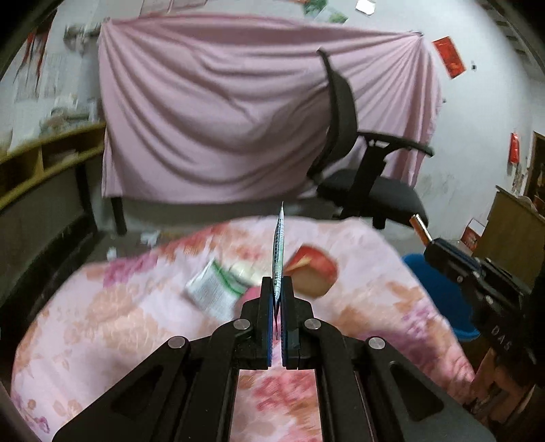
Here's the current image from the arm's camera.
Looking through the camera, the spot at pixel 140,331 is about 15.5 cm away.
As for the spot at pixel 411,305 and the spot at pixel 369,180, the farther away is the spot at pixel 369,180.
The camera depth at the spot at pixel 293,161 is 99.5 cm.
The real-world distance between the spot at pixel 411,305 and the spot at pixel 375,65 is approximately 119.8 cm.
The spot at pixel 176,330 lies at roughly 16.8 cm from the camera.
The photo places the spot at pixel 152,217 at a depth of 109.8 cm.
